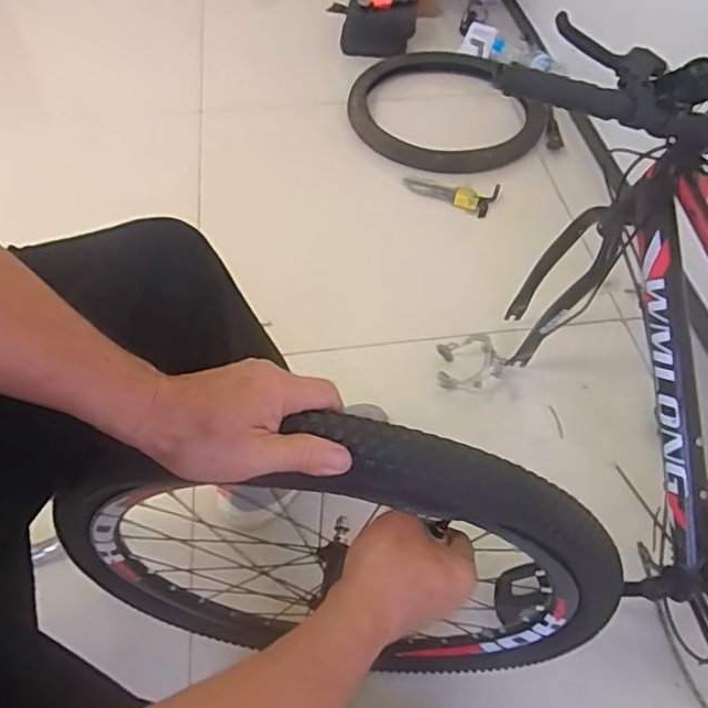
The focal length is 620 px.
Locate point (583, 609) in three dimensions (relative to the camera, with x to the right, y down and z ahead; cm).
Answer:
(21.3, 23.8, 56.5)

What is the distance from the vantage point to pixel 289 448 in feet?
1.288

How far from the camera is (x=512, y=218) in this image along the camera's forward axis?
1.310 metres

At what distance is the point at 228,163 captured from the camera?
5.570 feet

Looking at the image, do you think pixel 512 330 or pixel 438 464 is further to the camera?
pixel 512 330

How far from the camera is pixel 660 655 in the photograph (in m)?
0.802

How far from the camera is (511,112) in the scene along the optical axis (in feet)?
5.147

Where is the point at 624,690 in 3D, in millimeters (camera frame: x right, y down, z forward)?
(355, 442, 790)

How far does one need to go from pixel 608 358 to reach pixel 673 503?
0.415 meters

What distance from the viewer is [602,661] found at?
816 mm

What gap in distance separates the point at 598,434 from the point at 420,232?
65.5cm

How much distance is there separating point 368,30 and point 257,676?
1.718 m

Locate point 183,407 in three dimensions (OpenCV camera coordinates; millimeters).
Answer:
(-104, 33, 385)

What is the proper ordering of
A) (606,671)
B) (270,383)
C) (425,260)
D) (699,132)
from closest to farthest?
(270,383) < (699,132) < (606,671) < (425,260)

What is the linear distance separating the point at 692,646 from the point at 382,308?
99.5 centimetres

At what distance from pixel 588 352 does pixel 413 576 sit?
84.2cm

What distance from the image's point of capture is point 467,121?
1585 millimetres

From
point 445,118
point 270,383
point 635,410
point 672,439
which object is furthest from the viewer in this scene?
point 445,118

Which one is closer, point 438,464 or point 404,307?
point 438,464

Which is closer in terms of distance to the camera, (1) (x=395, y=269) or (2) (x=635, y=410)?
(2) (x=635, y=410)

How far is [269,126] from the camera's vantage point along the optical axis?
1.693 m

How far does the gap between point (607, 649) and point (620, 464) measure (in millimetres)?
267

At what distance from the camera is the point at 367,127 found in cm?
149.0
